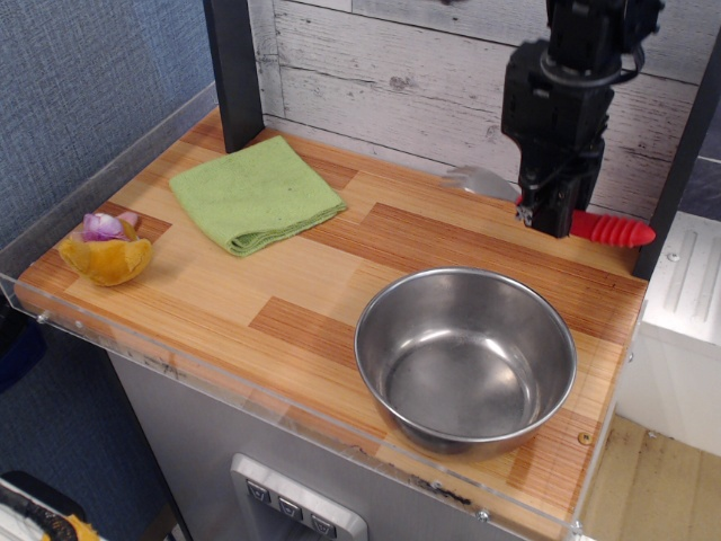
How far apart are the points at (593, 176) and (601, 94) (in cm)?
6.0
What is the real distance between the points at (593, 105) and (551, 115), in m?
0.021
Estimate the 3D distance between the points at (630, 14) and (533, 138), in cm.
8.6
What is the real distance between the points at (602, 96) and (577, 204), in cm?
8.1
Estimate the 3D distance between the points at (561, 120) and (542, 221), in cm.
7.2
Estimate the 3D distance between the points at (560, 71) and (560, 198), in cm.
7.2
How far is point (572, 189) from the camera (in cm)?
38.1
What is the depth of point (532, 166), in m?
0.367
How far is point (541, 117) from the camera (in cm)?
37.0
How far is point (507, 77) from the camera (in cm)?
36.6
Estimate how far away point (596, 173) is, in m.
0.413
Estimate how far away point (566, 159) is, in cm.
36.8
